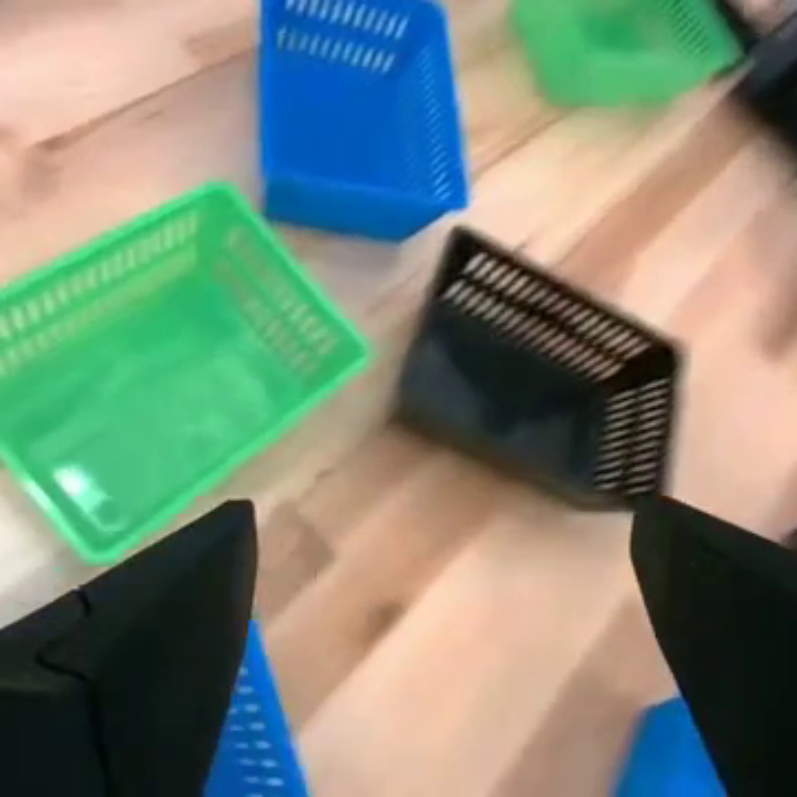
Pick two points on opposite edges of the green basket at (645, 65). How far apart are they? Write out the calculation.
Physical size ≈ 16.6 cm
Opposite edges: (528, 53), (738, 53)
Size in the image = 738 - 528 = 210 px
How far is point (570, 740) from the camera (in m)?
0.368
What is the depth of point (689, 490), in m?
0.457
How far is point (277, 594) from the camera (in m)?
0.339
